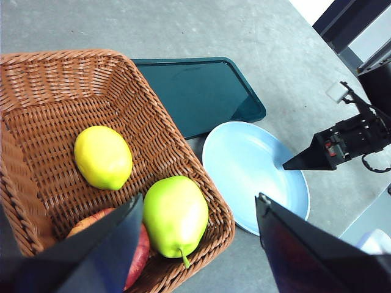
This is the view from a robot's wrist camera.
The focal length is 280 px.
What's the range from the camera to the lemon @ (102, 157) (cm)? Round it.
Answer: 29 centimeters.
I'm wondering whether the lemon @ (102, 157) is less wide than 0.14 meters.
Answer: Yes.
